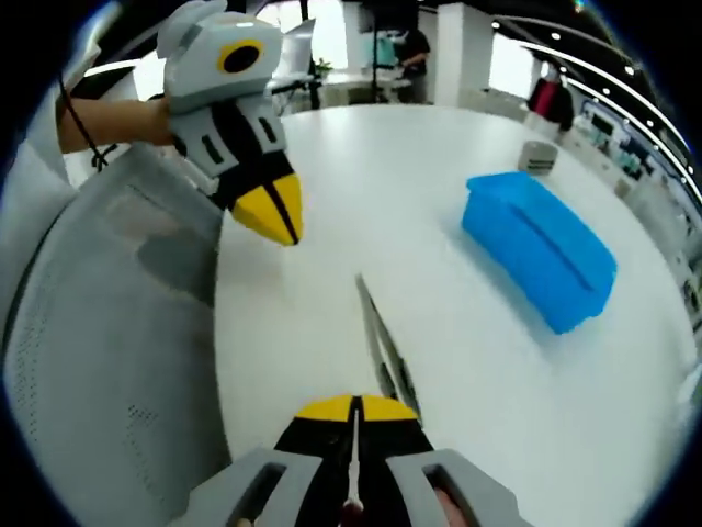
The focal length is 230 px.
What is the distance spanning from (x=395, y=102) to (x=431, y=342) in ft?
8.29

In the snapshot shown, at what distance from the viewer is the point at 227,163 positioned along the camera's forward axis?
11.8 cm

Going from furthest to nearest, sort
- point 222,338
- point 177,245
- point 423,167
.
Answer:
point 423,167 → point 177,245 → point 222,338

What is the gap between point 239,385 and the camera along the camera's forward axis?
0.14 meters

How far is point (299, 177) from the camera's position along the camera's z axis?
29.5cm

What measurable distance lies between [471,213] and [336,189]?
0.523ft

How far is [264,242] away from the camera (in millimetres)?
218

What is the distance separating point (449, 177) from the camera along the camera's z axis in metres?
0.29

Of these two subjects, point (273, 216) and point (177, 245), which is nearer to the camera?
point (273, 216)

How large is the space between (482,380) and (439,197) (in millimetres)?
210

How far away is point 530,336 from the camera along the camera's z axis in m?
0.15

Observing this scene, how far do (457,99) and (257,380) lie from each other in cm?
450.6

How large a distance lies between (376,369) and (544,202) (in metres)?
0.26

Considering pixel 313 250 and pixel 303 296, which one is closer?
pixel 303 296

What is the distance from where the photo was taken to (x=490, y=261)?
7.61 inches

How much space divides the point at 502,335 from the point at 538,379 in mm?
49

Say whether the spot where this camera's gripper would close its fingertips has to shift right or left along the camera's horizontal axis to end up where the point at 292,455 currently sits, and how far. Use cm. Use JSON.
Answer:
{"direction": "left", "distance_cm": 2.3}

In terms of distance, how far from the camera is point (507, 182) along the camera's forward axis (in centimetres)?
20.9

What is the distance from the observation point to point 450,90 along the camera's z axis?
277.4 cm

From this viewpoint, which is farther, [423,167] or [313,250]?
[423,167]

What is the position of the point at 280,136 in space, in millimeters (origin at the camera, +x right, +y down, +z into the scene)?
(-54, -105, 140)

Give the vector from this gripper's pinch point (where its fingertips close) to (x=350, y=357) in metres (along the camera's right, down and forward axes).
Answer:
(-0.007, -0.010, 0.024)

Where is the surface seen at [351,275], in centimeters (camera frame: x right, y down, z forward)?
(-0.2, -0.4, 18.9)

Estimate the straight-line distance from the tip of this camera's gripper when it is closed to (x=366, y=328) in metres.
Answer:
0.04

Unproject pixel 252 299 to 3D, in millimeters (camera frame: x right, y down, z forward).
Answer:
(-84, 16, 178)

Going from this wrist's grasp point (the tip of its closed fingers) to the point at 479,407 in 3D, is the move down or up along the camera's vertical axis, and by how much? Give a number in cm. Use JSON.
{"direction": "down", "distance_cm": 2.3}

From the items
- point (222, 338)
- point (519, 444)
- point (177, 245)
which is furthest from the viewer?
point (177, 245)
